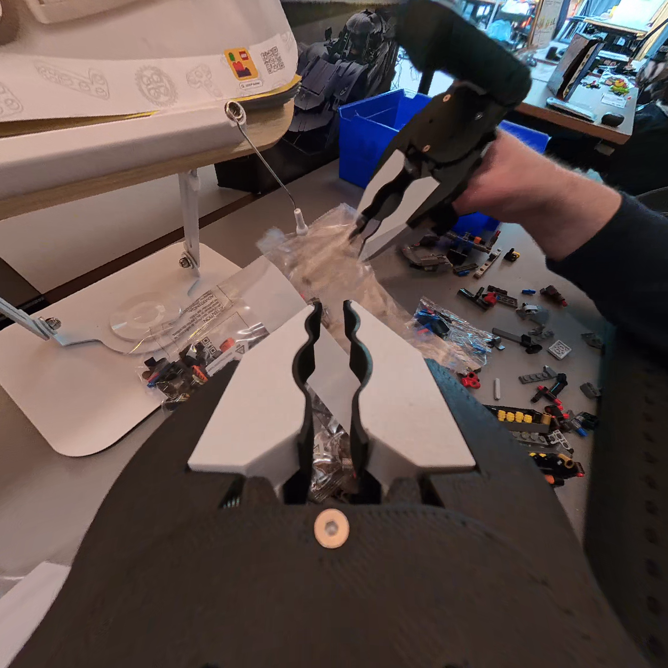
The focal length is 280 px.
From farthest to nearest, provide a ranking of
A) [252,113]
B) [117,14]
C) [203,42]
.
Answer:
[252,113], [203,42], [117,14]

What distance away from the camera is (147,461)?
0.06 metres

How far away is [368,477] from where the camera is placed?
19.3 centimetres

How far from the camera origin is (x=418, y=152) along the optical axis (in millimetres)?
255

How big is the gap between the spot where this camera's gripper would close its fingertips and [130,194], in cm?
43.9

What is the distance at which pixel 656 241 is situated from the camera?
0.26 meters

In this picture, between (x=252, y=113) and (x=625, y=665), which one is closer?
(x=625, y=665)

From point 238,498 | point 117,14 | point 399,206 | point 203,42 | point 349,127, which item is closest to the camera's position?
point 238,498

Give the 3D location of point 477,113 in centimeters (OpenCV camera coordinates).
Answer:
(11.4, -17.5, 22.3)

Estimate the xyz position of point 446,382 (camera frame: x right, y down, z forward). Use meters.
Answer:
(0.034, 0.015, 0.086)

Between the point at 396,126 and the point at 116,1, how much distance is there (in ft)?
1.84

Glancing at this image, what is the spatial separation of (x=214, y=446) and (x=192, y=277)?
29.9 centimetres

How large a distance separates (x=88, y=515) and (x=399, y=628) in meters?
0.24

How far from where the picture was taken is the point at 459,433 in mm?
70

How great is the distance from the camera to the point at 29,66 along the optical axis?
0.12 m

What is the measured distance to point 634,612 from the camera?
173 mm

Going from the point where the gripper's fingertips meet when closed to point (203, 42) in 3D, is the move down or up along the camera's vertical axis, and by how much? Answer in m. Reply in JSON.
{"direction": "up", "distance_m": 0.158}

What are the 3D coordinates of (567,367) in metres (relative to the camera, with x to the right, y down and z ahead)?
(0.259, 0.037, 0.311)

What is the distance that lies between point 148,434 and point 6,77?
0.704 ft

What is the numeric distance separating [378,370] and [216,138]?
18.2cm

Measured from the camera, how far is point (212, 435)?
0.07 m

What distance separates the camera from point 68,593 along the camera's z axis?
0.04 metres

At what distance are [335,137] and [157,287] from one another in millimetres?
434

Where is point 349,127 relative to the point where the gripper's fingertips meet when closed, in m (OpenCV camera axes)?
(0.023, -0.306, 0.285)

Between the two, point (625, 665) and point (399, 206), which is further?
point (399, 206)

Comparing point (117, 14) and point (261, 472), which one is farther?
point (117, 14)

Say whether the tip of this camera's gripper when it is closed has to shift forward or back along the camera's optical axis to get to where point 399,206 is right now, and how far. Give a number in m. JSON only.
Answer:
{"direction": "forward", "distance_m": 0.111}
